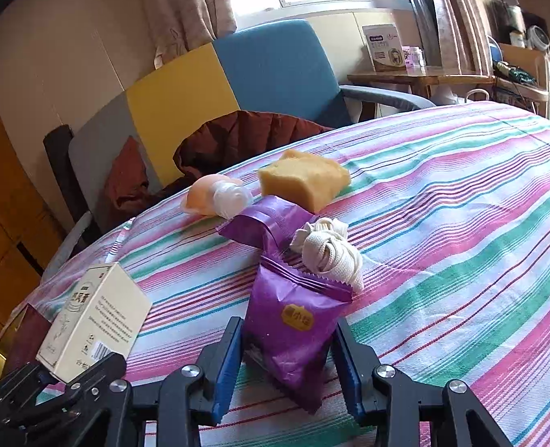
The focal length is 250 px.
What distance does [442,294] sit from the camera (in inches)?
4.33

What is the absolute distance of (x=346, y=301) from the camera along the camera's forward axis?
0.319 ft

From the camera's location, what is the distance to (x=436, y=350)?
0.288 feet

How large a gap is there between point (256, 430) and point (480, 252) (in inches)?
6.57

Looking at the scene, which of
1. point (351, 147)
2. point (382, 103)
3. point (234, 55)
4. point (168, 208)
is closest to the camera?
point (351, 147)

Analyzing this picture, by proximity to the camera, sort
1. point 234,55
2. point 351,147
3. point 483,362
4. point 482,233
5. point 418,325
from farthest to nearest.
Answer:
1. point 234,55
2. point 351,147
3. point 482,233
4. point 418,325
5. point 483,362

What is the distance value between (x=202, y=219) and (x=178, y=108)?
717 millimetres

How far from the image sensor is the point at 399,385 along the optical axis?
0.187 feet

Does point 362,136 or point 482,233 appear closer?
point 482,233

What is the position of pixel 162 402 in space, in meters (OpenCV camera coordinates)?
(-0.033, 0.049, 0.052)

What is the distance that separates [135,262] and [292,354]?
0.774ft

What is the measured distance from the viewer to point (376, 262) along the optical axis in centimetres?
14.7

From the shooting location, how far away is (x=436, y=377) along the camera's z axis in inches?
3.03

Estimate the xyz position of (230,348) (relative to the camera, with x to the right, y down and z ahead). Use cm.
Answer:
(-1.8, 4.7, 8.5)

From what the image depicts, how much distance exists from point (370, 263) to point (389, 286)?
0.077 feet

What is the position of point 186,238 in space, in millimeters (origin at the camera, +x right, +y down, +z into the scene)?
(-93, 14, 251)

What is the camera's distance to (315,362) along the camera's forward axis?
0.09 meters

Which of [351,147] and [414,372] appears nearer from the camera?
[414,372]

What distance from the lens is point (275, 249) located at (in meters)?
0.17

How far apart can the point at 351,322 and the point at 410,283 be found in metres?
0.04

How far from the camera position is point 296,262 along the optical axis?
0.556 ft

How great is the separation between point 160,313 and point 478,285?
0.22 m

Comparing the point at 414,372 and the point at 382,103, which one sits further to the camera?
the point at 382,103
